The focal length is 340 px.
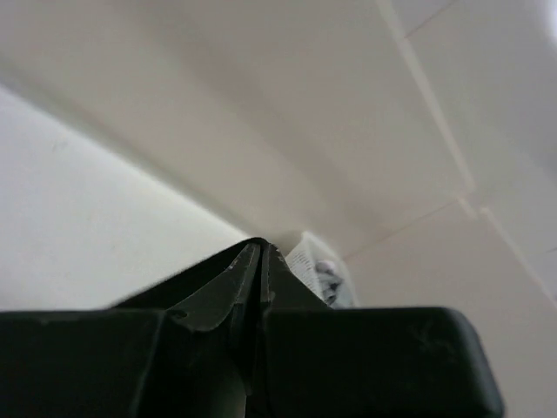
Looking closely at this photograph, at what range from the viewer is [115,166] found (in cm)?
64.6

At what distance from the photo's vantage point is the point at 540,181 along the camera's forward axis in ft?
3.032

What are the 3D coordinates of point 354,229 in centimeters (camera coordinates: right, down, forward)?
(24.8, 4.7, 101.7)

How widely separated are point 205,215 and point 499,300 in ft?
2.412

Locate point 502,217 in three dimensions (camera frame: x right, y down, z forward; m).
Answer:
(0.711, 0.010, 1.036)

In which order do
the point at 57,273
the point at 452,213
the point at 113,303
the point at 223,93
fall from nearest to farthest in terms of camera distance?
the point at 57,273
the point at 113,303
the point at 223,93
the point at 452,213

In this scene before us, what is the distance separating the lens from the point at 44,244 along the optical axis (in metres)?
0.460

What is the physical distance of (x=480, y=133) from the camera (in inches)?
30.67

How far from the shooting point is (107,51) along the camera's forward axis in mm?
542

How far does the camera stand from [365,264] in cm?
108.6

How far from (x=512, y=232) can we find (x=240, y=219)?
2.907 feet

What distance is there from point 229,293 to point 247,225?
2.751ft

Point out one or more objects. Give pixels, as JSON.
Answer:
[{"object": "basket", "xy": [318, 270]}]

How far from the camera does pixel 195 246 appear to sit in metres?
0.716

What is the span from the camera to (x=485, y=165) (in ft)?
2.809

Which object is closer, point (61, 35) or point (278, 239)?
point (61, 35)

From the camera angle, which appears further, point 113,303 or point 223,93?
point 223,93

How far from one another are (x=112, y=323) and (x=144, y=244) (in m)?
0.612
